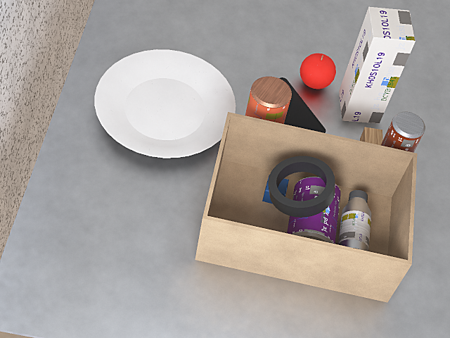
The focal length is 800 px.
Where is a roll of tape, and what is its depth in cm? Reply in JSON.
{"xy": [302, 205], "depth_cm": 117.6}
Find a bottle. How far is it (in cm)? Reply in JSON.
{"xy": [356, 222], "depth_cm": 123.0}
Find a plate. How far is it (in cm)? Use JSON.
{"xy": [164, 103], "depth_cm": 138.1}
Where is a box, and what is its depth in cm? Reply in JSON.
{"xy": [376, 64], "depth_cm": 129.2}
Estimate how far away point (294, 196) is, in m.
1.24
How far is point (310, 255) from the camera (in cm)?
114.3
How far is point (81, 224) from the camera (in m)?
1.23
